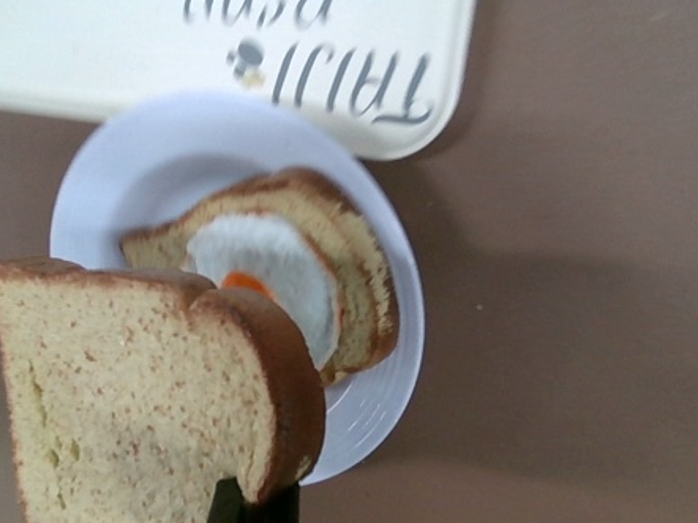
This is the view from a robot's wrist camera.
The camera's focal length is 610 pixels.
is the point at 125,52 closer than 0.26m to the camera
No
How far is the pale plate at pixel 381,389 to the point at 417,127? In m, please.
Somewhere around 0.126m.
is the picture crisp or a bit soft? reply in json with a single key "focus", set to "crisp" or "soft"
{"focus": "soft"}
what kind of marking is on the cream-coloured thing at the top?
dark upside-down lettering
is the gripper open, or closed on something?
closed on something
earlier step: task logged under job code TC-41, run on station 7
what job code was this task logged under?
it was logged under job code TC-41.
